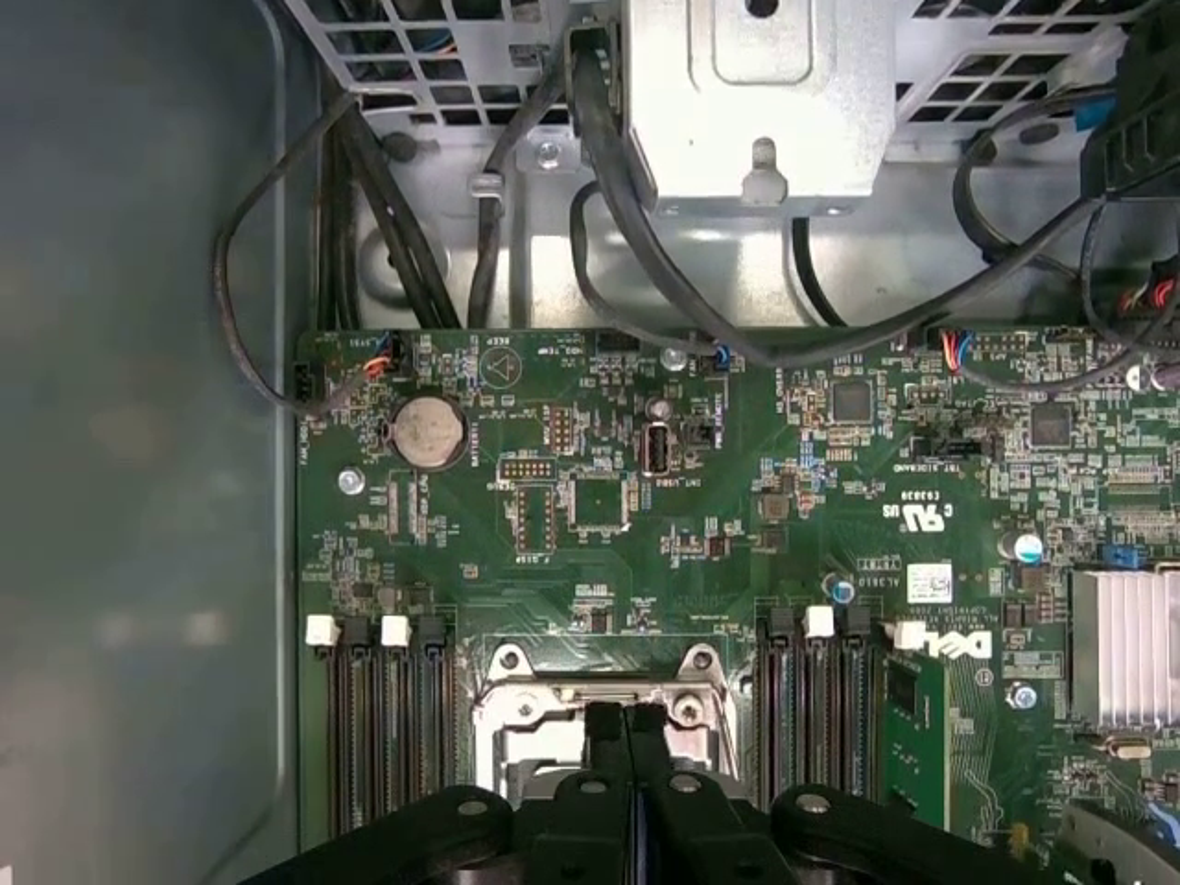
Q1. Quick check: width of the coin battery? Roughly is fine.
A1. 2 centimetres

Q2. So how far away from us is the metal bracket in this picture? Roughly is fine.
A2. 13 centimetres

Q3. Estimate how far from the lens the coin battery is. Roughly is fine.
A3. 21 centimetres

